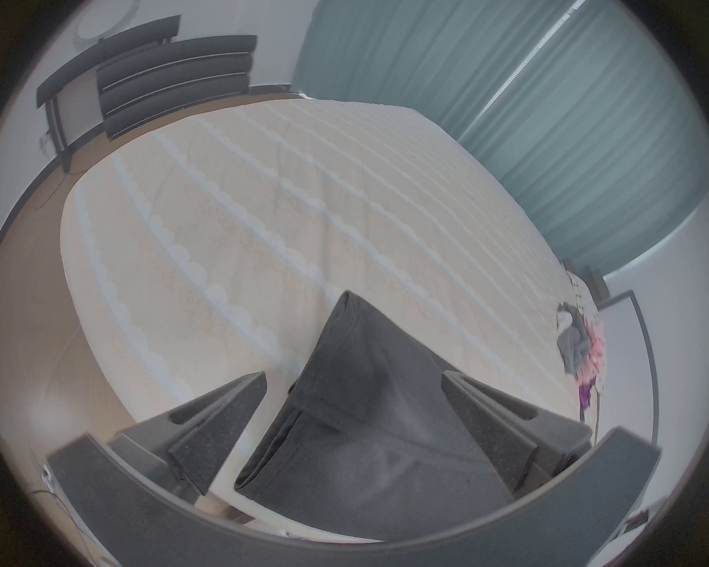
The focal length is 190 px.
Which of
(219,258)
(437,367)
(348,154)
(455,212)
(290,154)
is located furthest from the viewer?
(455,212)

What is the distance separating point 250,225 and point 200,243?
0.054m

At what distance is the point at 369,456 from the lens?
127 millimetres

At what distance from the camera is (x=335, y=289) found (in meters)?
0.190

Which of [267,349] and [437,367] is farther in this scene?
[437,367]

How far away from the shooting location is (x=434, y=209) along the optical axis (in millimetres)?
338

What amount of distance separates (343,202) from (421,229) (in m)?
0.131

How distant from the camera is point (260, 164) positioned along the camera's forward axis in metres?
0.223

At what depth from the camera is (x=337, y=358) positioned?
159 mm

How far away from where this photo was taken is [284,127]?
285 millimetres

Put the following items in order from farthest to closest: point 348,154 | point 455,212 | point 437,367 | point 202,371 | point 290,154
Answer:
point 455,212 → point 348,154 → point 290,154 → point 437,367 → point 202,371

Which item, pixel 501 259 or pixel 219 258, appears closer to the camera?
pixel 219 258

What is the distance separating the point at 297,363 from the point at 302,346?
0.015 meters

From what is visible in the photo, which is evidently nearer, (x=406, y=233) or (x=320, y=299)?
(x=320, y=299)

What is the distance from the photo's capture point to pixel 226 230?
6.60 inches

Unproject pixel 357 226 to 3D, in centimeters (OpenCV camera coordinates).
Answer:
(0.3, -7.3, 23.8)

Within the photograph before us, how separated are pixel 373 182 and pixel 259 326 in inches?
10.96

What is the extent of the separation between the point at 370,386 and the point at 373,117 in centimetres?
70.4

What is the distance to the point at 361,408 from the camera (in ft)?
0.480

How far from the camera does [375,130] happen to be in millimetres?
427

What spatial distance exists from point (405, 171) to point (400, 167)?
0.047ft

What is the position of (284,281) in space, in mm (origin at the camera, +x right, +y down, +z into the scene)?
(-65, -2, 172)

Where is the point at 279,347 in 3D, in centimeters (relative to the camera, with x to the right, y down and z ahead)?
(-6.2, 5.2, 14.7)
